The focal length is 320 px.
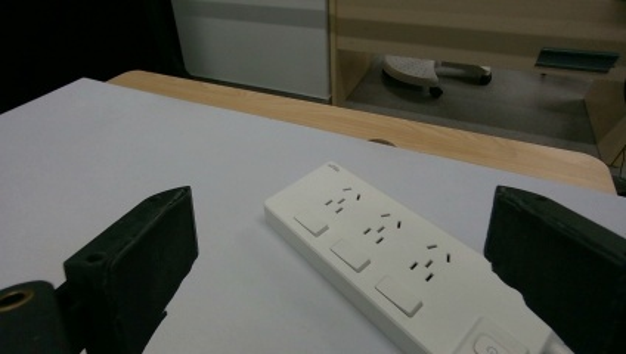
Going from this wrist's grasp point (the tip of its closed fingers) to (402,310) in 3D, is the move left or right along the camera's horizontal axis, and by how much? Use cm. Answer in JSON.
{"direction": "right", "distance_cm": 4.8}

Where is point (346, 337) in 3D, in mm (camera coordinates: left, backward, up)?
(-23, -216, -109)

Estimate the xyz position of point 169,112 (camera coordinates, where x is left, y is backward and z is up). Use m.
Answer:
(0.211, -0.470, 0.094)

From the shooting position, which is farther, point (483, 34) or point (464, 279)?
point (483, 34)

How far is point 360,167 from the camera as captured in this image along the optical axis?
351 millimetres

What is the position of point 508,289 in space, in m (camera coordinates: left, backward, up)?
(-0.129, -0.210, -0.075)

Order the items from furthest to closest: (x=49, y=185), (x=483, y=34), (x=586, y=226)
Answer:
(x=483, y=34), (x=49, y=185), (x=586, y=226)

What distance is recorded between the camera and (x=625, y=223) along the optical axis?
27.5cm

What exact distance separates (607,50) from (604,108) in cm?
44.4

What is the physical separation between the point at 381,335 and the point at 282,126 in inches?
11.15

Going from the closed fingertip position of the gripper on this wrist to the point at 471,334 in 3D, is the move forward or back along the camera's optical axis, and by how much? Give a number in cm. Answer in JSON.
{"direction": "forward", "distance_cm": 7.7}

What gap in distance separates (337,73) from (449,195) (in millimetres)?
1319

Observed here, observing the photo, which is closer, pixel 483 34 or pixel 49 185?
pixel 49 185

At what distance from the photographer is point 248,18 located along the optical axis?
4.815 ft

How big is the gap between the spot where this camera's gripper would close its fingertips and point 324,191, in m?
0.18

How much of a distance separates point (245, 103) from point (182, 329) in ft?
1.21

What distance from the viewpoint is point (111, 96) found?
1.712 feet

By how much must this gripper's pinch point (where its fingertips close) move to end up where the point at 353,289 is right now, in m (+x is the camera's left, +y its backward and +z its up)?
(-0.020, -0.110, -0.072)

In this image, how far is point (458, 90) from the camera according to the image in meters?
1.75

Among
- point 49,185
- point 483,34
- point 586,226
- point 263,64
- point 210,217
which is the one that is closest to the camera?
point 586,226

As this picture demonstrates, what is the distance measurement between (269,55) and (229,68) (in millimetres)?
263

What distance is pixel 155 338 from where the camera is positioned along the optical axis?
221 millimetres

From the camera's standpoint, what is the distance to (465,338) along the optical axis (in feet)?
0.61

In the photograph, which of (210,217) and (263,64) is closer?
(210,217)

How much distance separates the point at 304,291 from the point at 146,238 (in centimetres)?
19.1

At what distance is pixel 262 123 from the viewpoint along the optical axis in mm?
431

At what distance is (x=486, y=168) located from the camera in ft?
1.10
